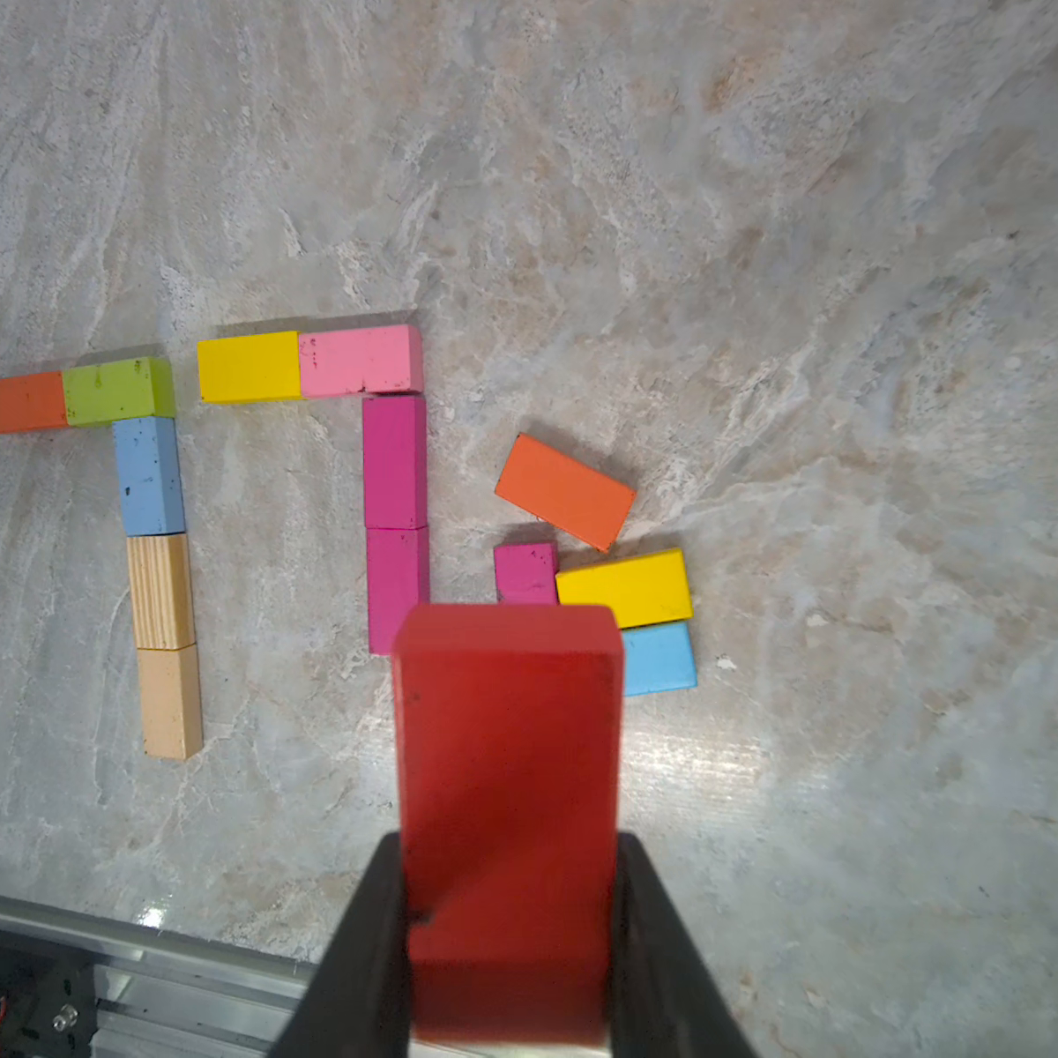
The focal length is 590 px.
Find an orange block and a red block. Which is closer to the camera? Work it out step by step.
Orange block: pixel (555, 487), depth ≈ 27.7 cm
Red block: pixel (507, 677), depth ≈ 7.2 cm
Comparison: 7.2 < 27.7
Closer to the camera: red block
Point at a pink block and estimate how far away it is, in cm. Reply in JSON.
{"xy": [396, 553], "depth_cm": 29.8}
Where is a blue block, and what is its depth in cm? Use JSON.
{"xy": [148, 468], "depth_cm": 32.9}
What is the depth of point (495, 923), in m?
0.08
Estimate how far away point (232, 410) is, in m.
0.33
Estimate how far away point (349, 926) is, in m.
0.07
